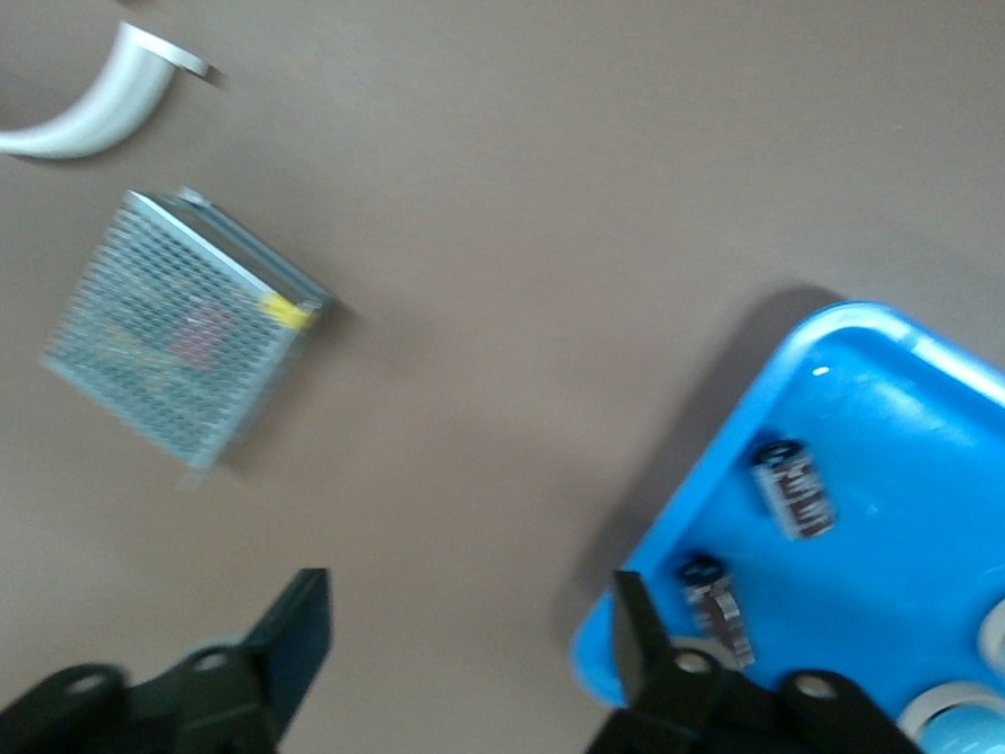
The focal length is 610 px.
Operator: If the robot was trying to centre the tray located at (880, 338), did its aim overshoot to the left?
Robot: yes
Operator: Would a gripper entering from the left border of the photo reach the capacitors sooner than one entering from the right border?
Robot: no
